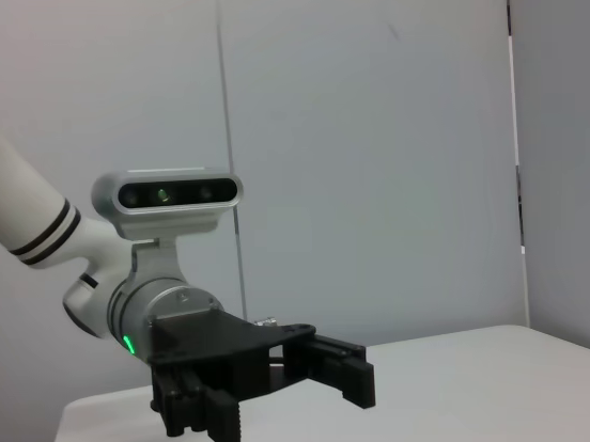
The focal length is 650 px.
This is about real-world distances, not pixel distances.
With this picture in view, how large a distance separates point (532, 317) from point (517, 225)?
13.9 centimetres

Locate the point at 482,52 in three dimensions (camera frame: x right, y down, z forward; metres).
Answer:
(0.274, -0.246, 0.943)

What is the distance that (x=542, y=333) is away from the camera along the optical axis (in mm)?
891

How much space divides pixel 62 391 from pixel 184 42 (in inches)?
18.70

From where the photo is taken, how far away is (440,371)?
2.515ft

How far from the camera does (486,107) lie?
3.115 ft

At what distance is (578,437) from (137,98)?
63.3 centimetres

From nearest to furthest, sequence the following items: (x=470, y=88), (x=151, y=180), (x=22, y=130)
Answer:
(x=151, y=180) → (x=22, y=130) → (x=470, y=88)

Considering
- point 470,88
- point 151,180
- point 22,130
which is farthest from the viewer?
point 470,88

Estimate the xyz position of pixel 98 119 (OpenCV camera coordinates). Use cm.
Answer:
(-25.1, -13.1, 83.8)

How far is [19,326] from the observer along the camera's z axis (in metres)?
0.82

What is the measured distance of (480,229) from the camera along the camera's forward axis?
0.96 metres

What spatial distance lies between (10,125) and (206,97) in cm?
24.4

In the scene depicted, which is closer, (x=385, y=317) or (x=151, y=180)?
(x=151, y=180)

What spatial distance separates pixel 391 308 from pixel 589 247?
0.911 ft

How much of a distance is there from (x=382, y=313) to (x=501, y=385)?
0.26m

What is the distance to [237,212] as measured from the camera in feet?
2.91

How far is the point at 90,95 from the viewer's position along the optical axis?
2.736 feet

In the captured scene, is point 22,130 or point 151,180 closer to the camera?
point 151,180

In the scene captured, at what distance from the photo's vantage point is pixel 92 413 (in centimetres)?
72.9

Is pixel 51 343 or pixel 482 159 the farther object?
pixel 482 159

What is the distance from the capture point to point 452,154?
94.4 centimetres

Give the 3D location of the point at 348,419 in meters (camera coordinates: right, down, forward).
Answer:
(0.053, 0.196, 0.642)
